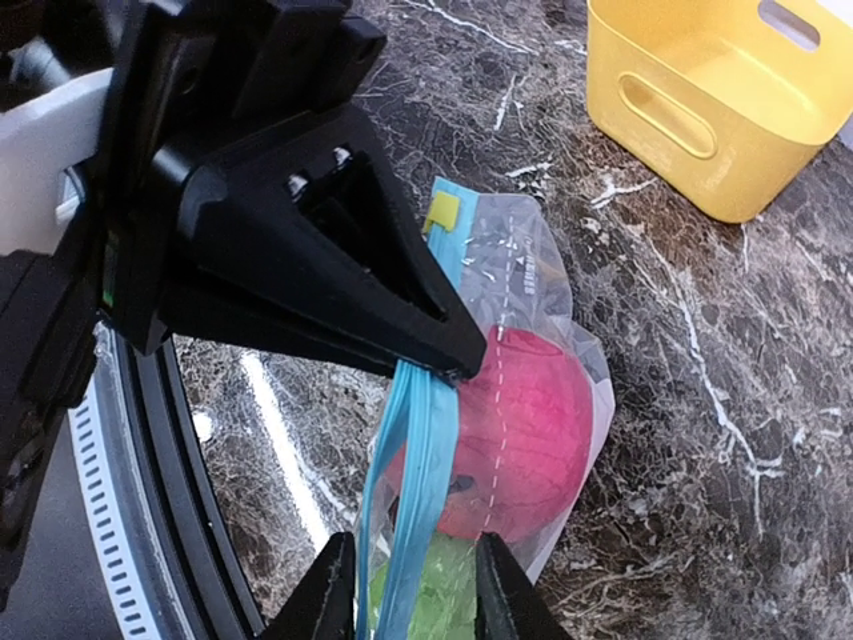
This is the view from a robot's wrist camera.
Q1. Which way, left or right, should the teal zip strip at (421, 396) be dragged across the image to reach the yellow bin at (712, 96)?
A1. Right.

Q2. vertically in the picture, does the teal zip strip at (421, 396) go down or up to reach the yellow bin at (712, 96)?
A2. Up.

Q3. Toward the yellow bin at (712, 96): does the teal zip strip at (421, 396) go closer to the camera or farther from the camera?
A3. Farther.

